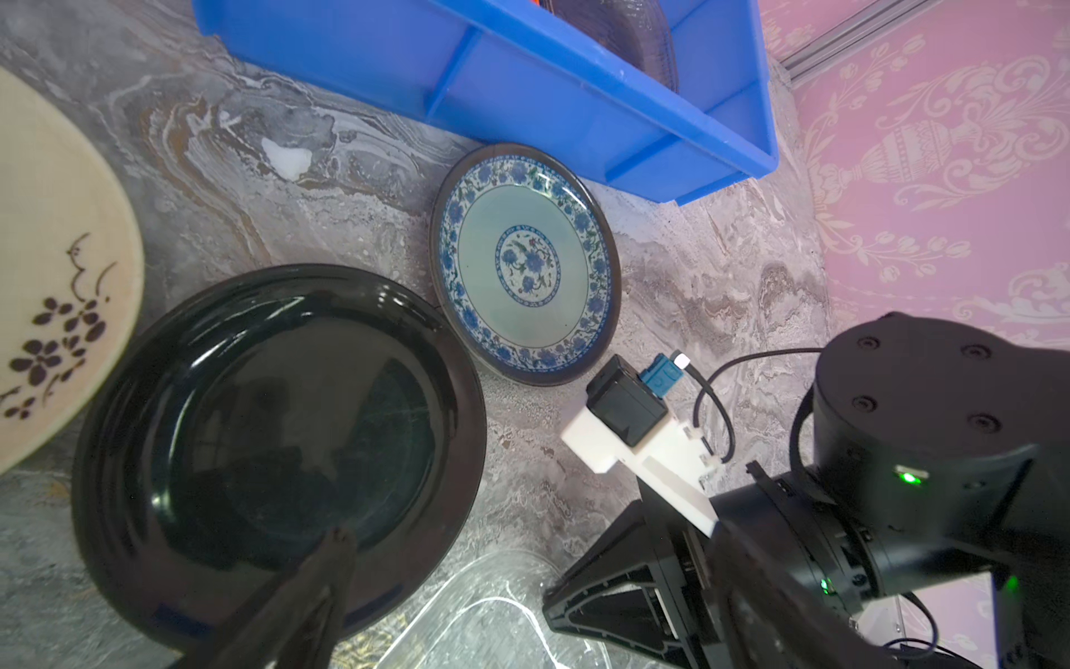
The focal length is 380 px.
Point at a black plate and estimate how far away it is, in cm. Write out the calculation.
Pixel: (277, 416)
Endpoints: (157, 321), (399, 604)
Apparent size = sqrt((399 - 157)^2 + (604 - 321)^2) = 372 px
Physical size ≈ 14.5 cm
Depth = focal length * physical size / apparent size = 380 * 14.5 / 372 = 14.8 cm
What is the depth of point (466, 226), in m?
0.234
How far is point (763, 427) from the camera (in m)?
0.418
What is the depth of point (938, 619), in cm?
55.5
